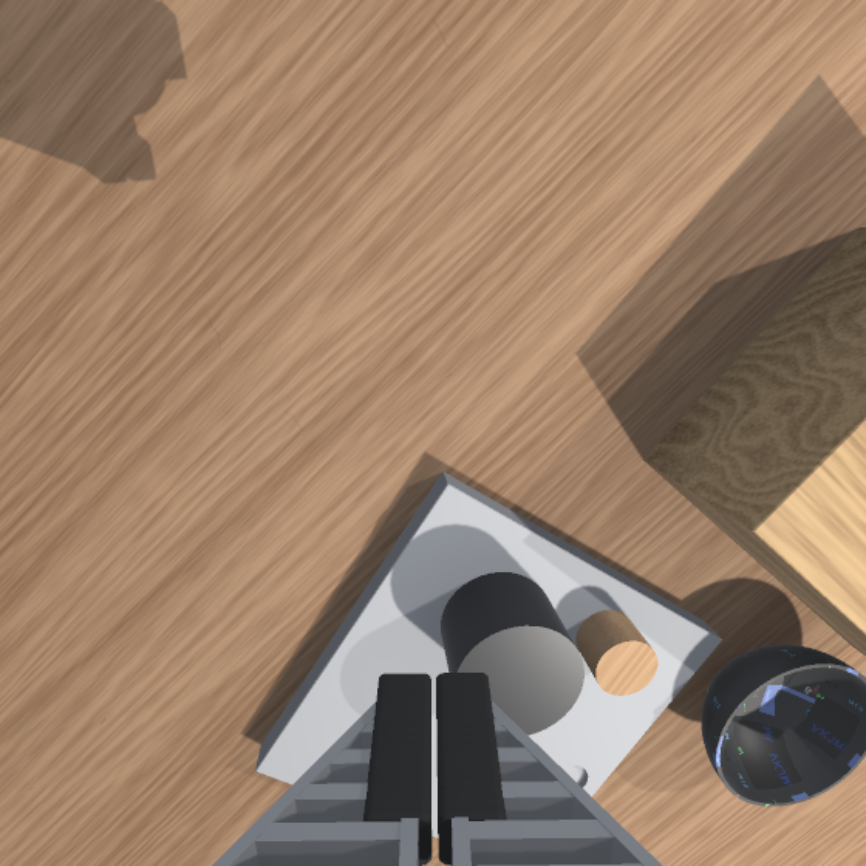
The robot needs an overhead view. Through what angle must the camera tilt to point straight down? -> Approx. 17 degrees
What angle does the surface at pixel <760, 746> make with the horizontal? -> Approx. 49 degrees
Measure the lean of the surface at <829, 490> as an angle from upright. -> Approx. 90 degrees
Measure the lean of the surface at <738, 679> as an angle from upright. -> Approx. 14 degrees
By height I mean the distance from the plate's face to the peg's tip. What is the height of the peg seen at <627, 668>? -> Approx. 23 mm
